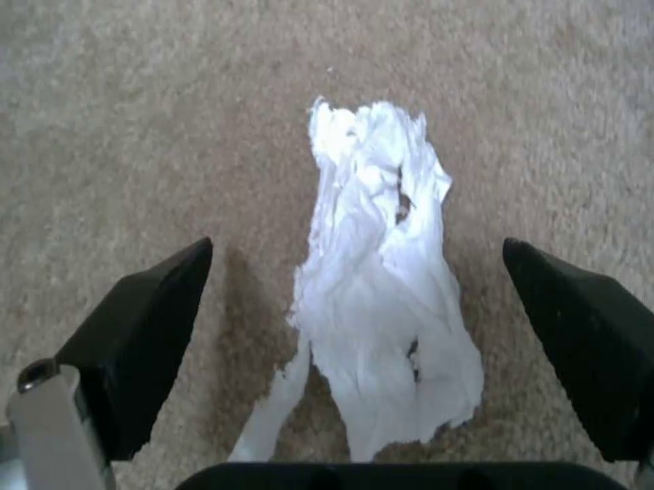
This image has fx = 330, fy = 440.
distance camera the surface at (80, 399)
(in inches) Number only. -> 2.5
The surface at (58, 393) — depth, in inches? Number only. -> 2.4
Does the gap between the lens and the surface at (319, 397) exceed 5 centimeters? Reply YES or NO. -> YES
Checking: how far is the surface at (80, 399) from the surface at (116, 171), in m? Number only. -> 0.097
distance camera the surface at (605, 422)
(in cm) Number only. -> 7.5
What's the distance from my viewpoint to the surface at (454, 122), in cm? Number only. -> 13.8
